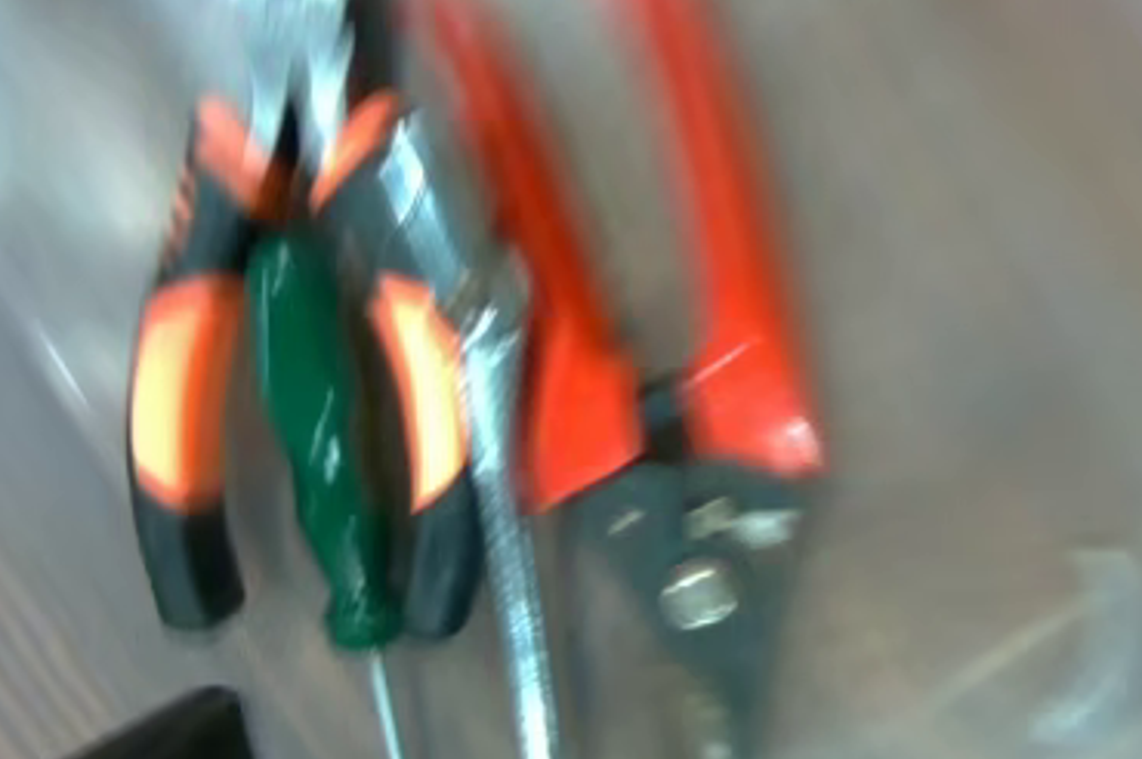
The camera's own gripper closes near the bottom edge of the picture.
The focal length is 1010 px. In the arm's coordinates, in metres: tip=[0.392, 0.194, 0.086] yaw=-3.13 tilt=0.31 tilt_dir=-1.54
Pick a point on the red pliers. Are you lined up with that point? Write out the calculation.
Red pliers: at (674, 461)
Spot straight below the gripper: (726, 521)
Error right in the image ≈ -0.009 m
Error up in the image ≈ 0.010 m
Image right, in the arm's axes = (cos(yaw), sin(yaw)) = (cos(-3.13), sin(-3.13)) = (-1.000, -0.012)
Image up, in the arm's axes = (-sin(yaw), cos(yaw)) = (0.012, -1.000)
Move = error right · image right + error up · image up = -0.009 · (-1.000, -0.012) + 0.010 · (0.012, -1.000) = (0.009, -0.010) m
Target = tip + move = (0.392, 0.194) + (0.009, -0.010) = (0.401, 0.184) m
Distance to move = √(0.009² + (-0.010)²) = 0.013 m
Lined up (within 0.02 m)? 0.013 < 0.02, so yes
